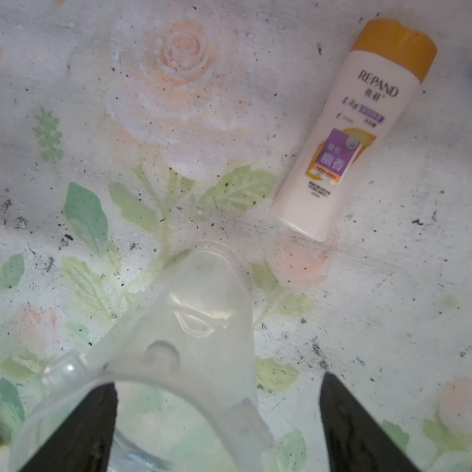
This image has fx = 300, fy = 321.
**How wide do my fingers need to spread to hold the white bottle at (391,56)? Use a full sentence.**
The real width of the white bottle at (391,56) is roughly 38 mm.

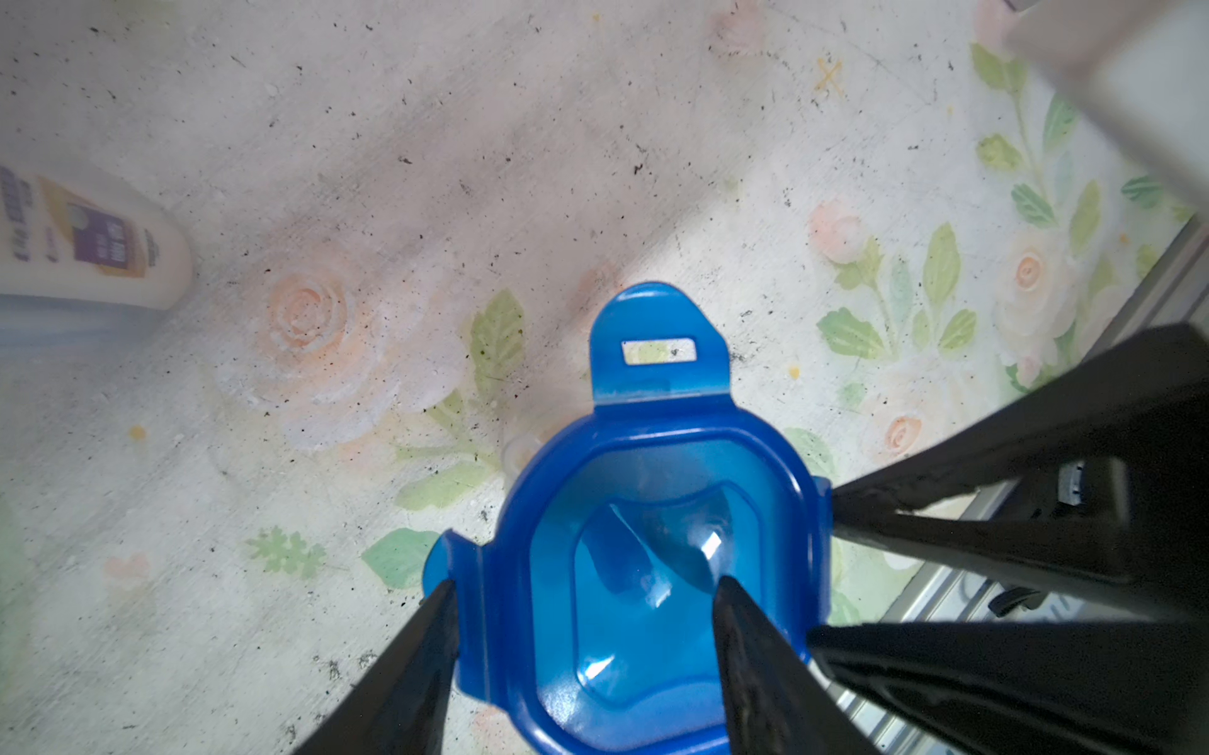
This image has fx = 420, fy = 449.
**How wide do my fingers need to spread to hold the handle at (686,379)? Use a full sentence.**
The real width of the handle at (686,379) is roughly 31 mm.

